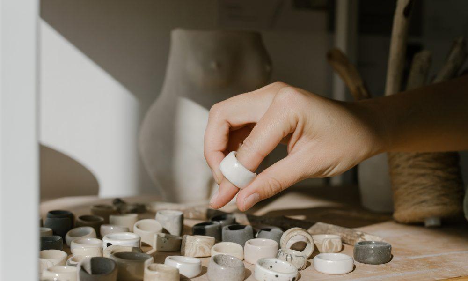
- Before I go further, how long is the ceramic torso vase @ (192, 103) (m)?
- 0.190 metres
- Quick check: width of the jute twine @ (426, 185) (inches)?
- 2.8 inches
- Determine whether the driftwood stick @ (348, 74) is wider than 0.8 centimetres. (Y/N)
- Y
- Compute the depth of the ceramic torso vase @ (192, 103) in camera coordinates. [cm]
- 81.4 centimetres
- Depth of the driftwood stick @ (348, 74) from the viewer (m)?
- 0.809 metres
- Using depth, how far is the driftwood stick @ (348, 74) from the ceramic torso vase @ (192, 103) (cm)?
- 17.6 centimetres
